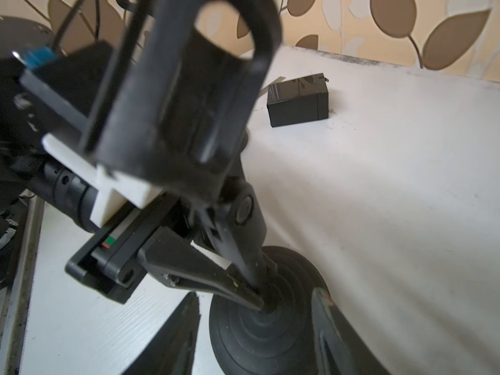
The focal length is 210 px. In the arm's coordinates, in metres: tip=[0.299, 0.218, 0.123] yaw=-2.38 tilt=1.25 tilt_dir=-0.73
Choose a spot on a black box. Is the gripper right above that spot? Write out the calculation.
Black box: pixel (298, 98)
Where the gripper would land: (280, 347)
Error right in the picture: about 0.059 m
Error up in the picture: about 0.303 m
Picture right, in the arm's axes = (cos(yaw), sin(yaw)) = (cos(-2.38), sin(-2.38)) = (-0.724, -0.690)
Picture up, in the arm's axes = (-sin(yaw), cos(yaw)) = (0.690, -0.724)
Move = error right * picture right + error up * picture up = 0.059 * (-0.724, -0.690) + 0.303 * (0.690, -0.724) = (0.166, -0.260) m
Goal = tip + move = (0.299, 0.218) + (0.166, -0.260) = (0.465, -0.042) m
Length of the move = sqrt(0.166^2 + (-0.260)^2) = 0.308 m
Lined up (within 0.02 m)? 0.308 >= 0.02, so no
